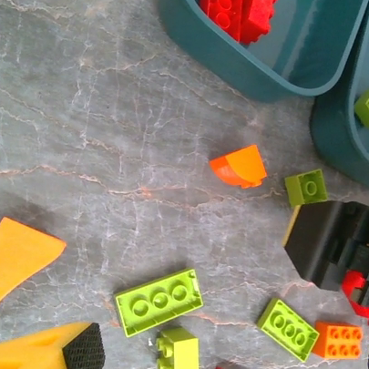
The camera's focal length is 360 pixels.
| range to the long green brick near 159,301 from gripper tips (inches) | 7.7 |
| lateral move to align with the orange wedge near 1,269 (inches; use signs: + is right) | -5.4 |
| the orange wedge near 1,269 depth along approach from fingertips (inches) | 3.9 |
